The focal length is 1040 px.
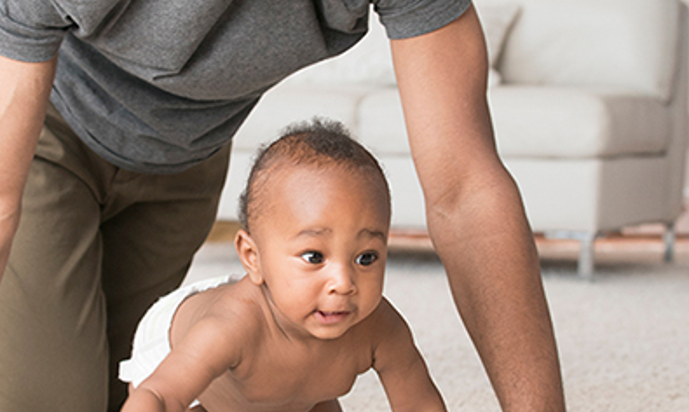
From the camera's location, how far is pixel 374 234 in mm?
950

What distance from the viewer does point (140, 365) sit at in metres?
1.11

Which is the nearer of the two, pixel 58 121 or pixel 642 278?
pixel 58 121

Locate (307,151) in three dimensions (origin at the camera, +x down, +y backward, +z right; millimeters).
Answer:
(-51, -963, -34)

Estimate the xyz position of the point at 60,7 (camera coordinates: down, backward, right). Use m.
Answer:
(-0.19, -1.01, -0.28)

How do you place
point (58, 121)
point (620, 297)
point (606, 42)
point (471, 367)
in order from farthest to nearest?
point (606, 42), point (620, 297), point (471, 367), point (58, 121)

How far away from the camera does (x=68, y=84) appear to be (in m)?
1.28

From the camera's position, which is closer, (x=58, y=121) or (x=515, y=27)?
(x=58, y=121)

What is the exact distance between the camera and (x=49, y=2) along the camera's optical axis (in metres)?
1.01

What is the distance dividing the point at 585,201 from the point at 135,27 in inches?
74.6

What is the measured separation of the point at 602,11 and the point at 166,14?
2.42 metres

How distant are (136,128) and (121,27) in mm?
220

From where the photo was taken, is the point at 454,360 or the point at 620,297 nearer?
the point at 454,360

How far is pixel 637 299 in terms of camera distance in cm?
253

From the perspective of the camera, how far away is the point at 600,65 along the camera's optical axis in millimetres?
3204

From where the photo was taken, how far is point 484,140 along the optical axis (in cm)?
110

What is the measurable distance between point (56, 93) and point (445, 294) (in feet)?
4.75

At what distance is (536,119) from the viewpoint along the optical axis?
276 centimetres

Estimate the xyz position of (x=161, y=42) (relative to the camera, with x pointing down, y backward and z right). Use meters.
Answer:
(-0.17, -1.08, -0.19)

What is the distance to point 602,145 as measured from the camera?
2.73m

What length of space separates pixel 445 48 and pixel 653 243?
2.85 m

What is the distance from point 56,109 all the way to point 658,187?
216cm

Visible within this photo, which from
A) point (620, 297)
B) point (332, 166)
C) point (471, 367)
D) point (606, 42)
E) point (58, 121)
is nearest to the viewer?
point (332, 166)
